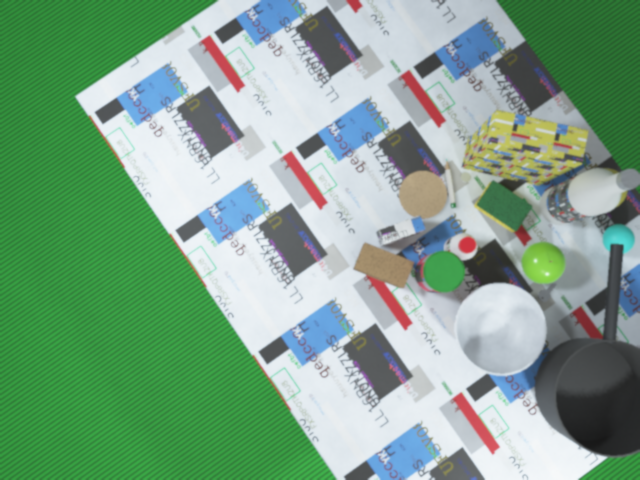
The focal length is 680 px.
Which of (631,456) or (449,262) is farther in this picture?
(631,456)

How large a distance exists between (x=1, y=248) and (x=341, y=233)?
3.685 feet

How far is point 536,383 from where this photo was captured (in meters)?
1.274

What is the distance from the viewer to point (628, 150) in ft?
6.400

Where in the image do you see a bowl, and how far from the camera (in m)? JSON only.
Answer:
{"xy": [500, 329], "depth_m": 1.289}

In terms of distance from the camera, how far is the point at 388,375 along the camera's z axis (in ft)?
4.214

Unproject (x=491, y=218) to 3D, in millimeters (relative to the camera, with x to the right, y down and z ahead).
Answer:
(330, -41, 1306)

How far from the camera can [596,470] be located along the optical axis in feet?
6.151

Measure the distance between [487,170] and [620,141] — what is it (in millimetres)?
875

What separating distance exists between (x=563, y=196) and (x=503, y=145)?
17.2cm

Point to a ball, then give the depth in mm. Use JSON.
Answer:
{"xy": [619, 237], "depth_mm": 1253}

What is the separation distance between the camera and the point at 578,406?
127.7 cm

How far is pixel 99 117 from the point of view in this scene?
1.324 m

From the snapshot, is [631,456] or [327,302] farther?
[631,456]

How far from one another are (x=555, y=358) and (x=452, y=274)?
0.252 metres

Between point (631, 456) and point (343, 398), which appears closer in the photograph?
point (343, 398)

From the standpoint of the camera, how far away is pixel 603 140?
195.3cm

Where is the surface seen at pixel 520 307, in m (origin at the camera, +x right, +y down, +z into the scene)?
(0.376, 0.127, 1.274)

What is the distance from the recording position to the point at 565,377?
1.282 m
